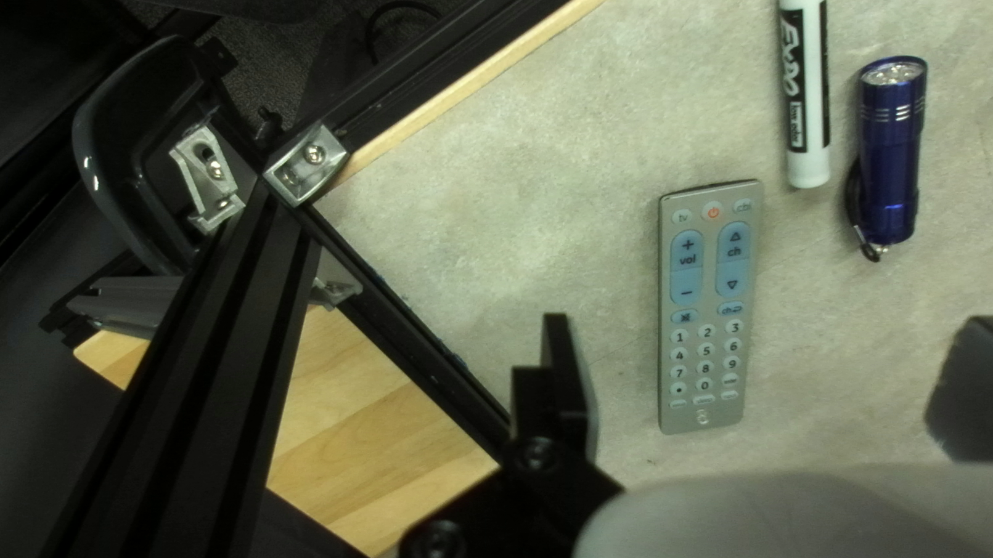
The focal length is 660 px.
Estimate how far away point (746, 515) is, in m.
0.076
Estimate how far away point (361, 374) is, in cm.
37.1
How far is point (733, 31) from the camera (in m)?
0.277
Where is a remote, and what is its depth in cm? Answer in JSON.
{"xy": [709, 307], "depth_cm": 33.5}
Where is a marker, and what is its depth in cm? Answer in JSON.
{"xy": [807, 82], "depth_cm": 27.6}
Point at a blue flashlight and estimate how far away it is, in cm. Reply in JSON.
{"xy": [890, 152], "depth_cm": 29.4}
